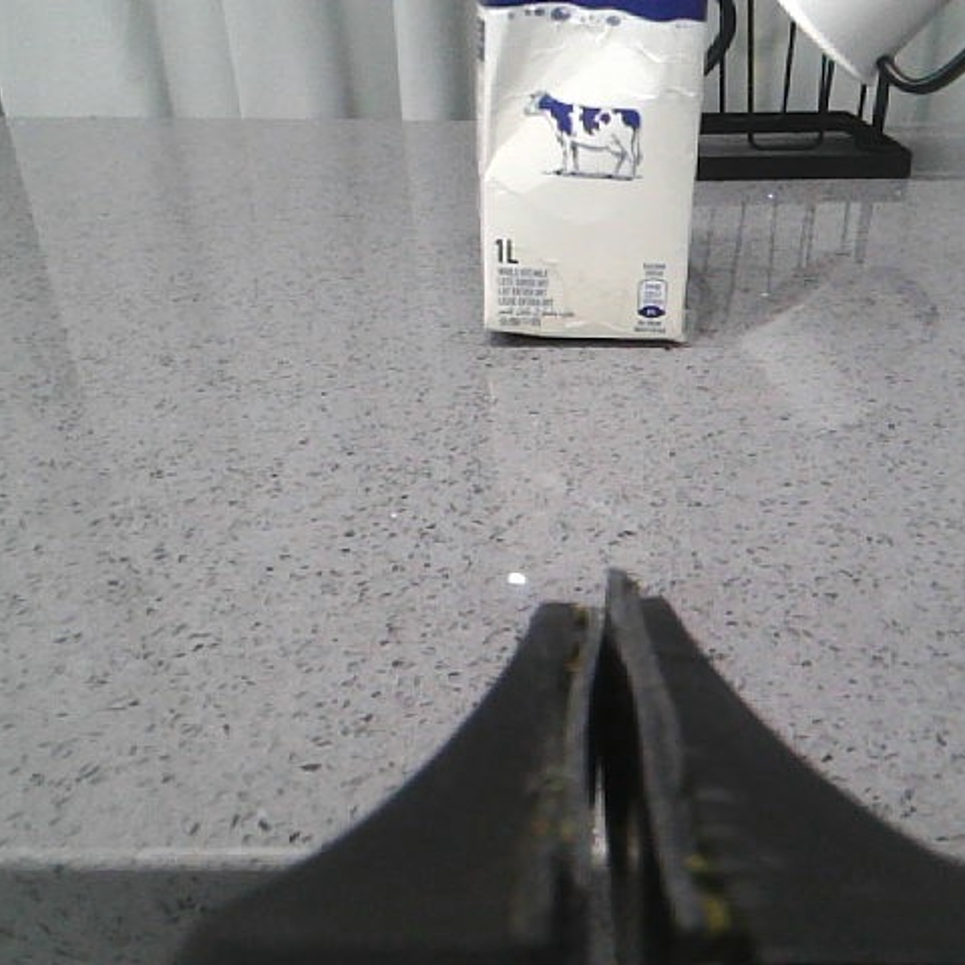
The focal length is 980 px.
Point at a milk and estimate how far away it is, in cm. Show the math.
Position in the image: (588, 85)
Edges: (479, 170), (694, 170)
Size in the image = 694 − 479 = 215 px
Actual size ≈ 7.2 cm
Distance = focal length × actual size / size in the image = 980 × 7.2 / 215 = 32.8 cm
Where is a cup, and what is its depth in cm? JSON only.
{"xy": [861, 35], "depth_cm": 52.5}
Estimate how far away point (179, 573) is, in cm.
24.1
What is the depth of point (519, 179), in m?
0.33
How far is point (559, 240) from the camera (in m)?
0.34
